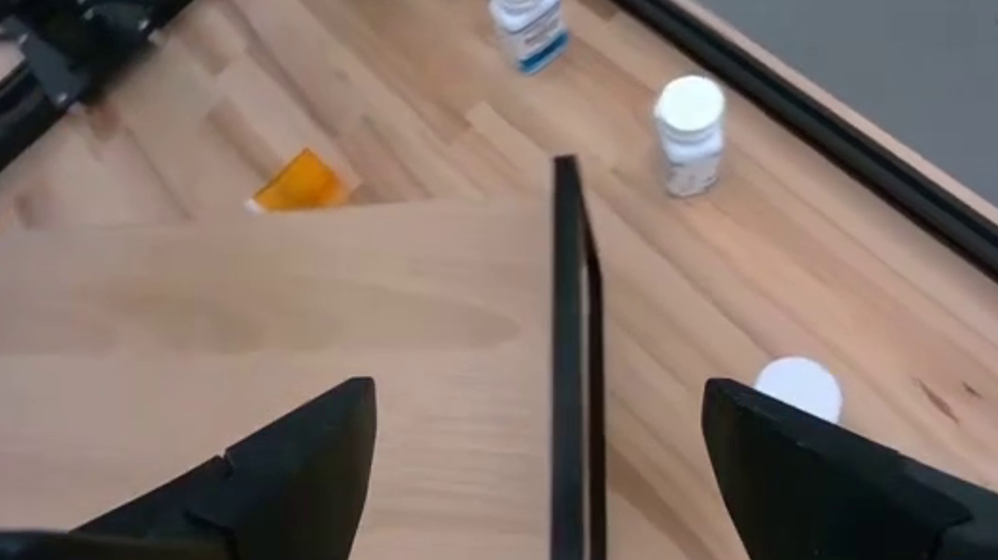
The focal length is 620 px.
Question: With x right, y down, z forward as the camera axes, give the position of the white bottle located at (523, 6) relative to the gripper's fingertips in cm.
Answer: [1.5, -22.6, 33.3]

